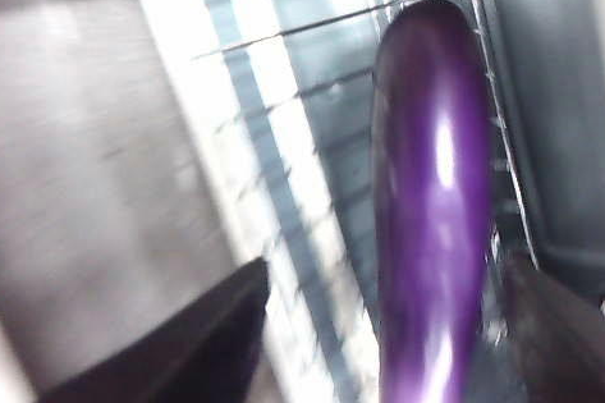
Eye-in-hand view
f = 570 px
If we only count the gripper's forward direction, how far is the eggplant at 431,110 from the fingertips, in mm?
Estimated 74 millimetres.

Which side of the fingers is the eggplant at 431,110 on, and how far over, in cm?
1.5 centimetres right, approximately.

